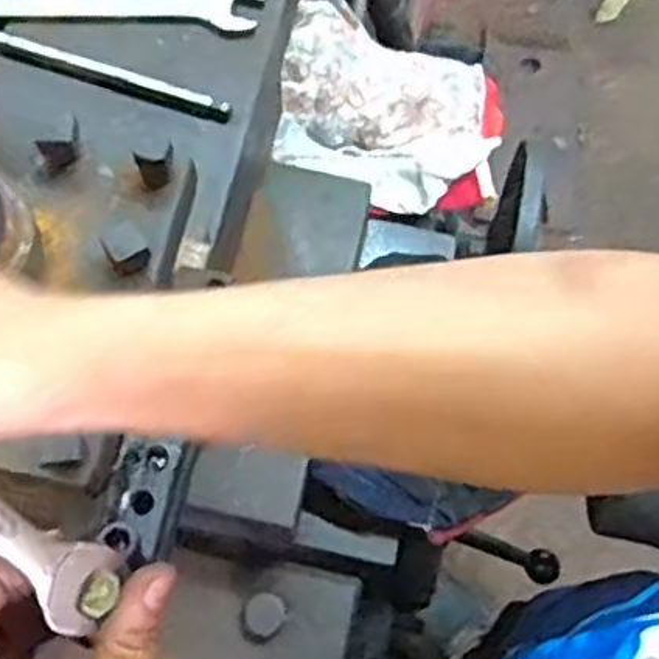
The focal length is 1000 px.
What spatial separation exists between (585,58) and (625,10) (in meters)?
0.108

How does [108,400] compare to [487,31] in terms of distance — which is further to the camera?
[487,31]

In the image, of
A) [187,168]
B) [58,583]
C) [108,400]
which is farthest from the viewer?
[187,168]

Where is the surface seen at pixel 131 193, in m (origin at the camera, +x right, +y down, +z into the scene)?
(-0.077, -0.053, 0.389)

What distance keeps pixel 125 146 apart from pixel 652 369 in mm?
300

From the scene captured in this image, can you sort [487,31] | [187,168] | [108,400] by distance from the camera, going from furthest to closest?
[487,31], [187,168], [108,400]

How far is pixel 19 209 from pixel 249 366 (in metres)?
0.143

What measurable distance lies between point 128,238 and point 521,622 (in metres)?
0.496

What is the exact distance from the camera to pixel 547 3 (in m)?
1.800

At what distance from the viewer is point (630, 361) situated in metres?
0.287

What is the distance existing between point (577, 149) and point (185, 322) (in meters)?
1.545

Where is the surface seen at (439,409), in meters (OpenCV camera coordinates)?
(0.030, 0.022, 0.272)

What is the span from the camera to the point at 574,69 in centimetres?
181.5

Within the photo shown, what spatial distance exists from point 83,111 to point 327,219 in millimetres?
154

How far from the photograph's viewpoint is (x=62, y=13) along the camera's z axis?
516 mm

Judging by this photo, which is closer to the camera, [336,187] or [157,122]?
[157,122]

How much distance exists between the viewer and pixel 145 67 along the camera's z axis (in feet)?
1.677

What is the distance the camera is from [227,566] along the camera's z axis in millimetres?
551

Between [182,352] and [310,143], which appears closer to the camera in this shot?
[182,352]

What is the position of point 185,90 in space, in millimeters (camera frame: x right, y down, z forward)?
(-72, -119, 498)

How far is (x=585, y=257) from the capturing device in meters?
0.307

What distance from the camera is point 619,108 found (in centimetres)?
184.1

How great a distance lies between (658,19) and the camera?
177.3 centimetres
